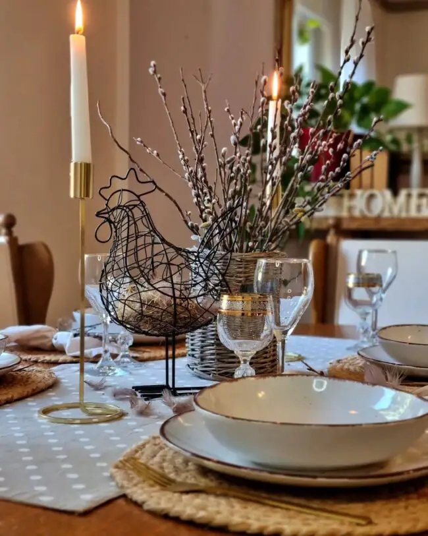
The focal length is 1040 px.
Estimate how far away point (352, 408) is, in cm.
104.1
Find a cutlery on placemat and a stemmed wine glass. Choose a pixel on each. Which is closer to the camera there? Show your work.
Cutlery on placemat: at (230, 492), depth ≈ 92.0 cm
Stemmed wine glass: at (101, 312), depth ≈ 139.1 cm
Depths: 92.0 < 139.1
Answer: cutlery on placemat
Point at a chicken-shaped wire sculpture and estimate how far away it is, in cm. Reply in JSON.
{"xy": [159, 264], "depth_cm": 132.3}
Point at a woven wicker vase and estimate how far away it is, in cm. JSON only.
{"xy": [208, 337], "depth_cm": 135.4}
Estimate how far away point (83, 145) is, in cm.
118.6
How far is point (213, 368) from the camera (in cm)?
135.5
